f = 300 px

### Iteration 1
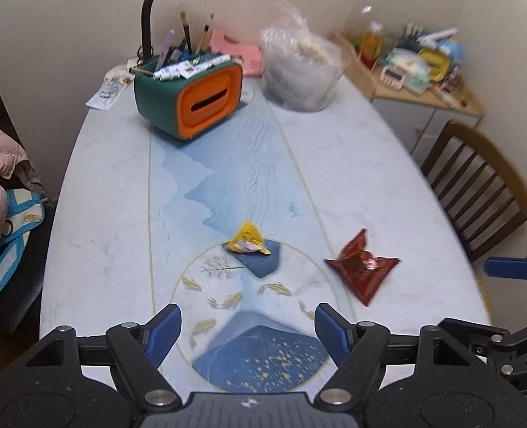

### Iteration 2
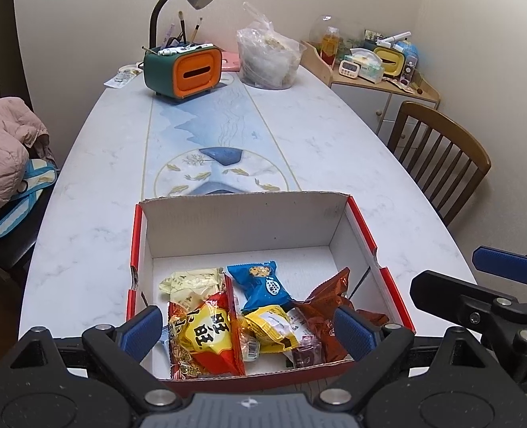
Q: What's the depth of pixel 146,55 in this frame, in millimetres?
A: 713 millimetres.
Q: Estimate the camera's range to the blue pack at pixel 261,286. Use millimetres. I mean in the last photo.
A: 352 millimetres.
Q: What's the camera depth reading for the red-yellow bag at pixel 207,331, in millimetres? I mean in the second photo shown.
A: 263 millimetres.
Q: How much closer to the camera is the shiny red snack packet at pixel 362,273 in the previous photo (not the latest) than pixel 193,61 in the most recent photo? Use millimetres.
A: 304 millimetres.
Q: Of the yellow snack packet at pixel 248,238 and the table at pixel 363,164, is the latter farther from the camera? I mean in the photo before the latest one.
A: Yes.
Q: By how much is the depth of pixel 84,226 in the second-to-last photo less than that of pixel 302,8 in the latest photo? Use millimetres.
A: 629 millimetres.
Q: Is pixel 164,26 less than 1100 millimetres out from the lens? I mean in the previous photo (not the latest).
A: Yes.
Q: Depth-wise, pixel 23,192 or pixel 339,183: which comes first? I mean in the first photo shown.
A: Pixel 339,183.
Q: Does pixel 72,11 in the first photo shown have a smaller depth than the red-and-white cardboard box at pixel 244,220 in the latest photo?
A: No.
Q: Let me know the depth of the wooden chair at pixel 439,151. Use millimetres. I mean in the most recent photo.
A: 1091 millimetres.
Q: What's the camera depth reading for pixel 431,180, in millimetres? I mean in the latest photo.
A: 1149 millimetres.
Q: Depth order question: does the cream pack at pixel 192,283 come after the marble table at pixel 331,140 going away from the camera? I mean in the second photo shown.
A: No.
